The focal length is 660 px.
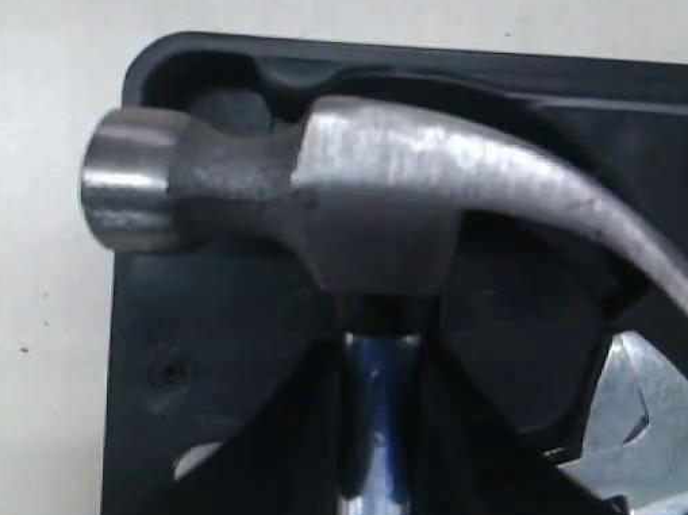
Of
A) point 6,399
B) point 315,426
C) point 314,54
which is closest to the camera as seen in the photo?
point 315,426

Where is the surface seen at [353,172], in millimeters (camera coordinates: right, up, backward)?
(1, 11, -86)

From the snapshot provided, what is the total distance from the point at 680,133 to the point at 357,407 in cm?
9.4

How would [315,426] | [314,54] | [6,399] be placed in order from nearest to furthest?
[315,426], [314,54], [6,399]

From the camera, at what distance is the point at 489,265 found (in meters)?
0.15

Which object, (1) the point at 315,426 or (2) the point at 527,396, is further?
(2) the point at 527,396

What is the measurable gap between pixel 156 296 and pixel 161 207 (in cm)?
6.1

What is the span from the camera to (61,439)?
0.17 metres

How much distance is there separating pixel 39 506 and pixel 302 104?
4.81 inches

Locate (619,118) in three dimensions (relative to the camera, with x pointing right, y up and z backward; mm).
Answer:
(59, 30, -141)

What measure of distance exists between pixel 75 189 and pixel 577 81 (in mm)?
123

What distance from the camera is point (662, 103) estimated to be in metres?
0.14

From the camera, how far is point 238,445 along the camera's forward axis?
81 mm

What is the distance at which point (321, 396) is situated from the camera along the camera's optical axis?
95 mm

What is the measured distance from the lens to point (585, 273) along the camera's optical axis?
151 millimetres

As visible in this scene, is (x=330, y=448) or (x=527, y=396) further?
(x=527, y=396)

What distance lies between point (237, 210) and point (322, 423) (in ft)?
0.10

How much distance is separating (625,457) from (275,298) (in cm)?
8.5

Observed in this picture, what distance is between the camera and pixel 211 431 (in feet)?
0.49

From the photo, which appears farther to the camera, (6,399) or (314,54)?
(6,399)

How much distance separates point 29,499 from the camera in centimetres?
17.6

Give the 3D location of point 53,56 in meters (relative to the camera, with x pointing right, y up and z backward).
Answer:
(-0.073, 0.050, -0.168)

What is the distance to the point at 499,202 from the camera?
9.0 centimetres
